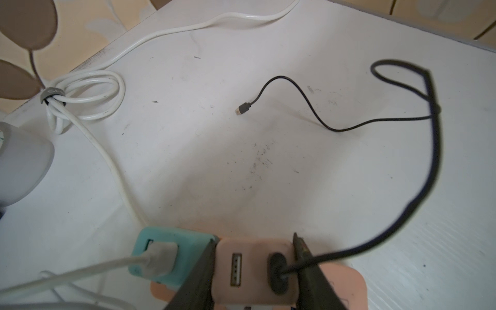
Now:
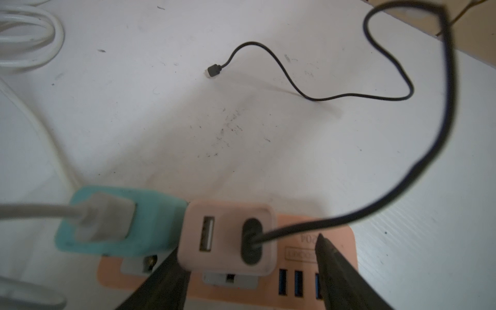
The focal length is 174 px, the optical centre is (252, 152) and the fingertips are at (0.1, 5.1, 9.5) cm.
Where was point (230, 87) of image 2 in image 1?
[259, 122]
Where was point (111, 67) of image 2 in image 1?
[162, 114]
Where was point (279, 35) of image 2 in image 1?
[302, 67]
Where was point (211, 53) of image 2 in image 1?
[241, 92]
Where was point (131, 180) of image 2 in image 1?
[184, 212]
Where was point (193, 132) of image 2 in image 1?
[230, 167]
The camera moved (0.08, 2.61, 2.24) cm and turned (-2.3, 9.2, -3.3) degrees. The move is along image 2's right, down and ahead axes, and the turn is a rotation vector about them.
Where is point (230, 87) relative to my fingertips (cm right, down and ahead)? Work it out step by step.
Same point in image 1: (259, 122)
Lens distortion: small
Without the rotation = (259, 122) rotated by (2.3, -9.2, 3.3) degrees = (233, 114)
Shift in y = 114 − 87 = 27 px
Pixels from centre = 114 − 152 = -38 px
Depth = (focal length × move down − pixels from centre × move ahead) / shift = (174 × 2.61 − (-38) × 2.24) / 27 = (454.14 − (-85.12)) / 27 = 539.26 / 27 = 20.0 cm
Right of the camera ≈ -2.5 cm
Down from the camera ≈ -6.9 cm
Offset = (right, down, depth) − fingertips = (-2.5, -6.9, 20.0) − (0.1, 5.1, 9.5) = (-2.6, -12.0, 10.5) cm
Between the fingers? no
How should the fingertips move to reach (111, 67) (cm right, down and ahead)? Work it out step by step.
Same point in image 1: (162, 114)
Lens distortion: small, but non-square pixels can throw off triangulation
Estimated depth ≈ 22.0 cm
Right of the camera ≈ -17.9 cm
Down from the camera ≈ -10.0 cm
Offset = (right, down, depth) − fingertips = (-17.9, -10.0, 22.0) − (0.1, 5.1, 9.5) = (-18.0, -15.1, 12.5) cm
Between the fingers? no
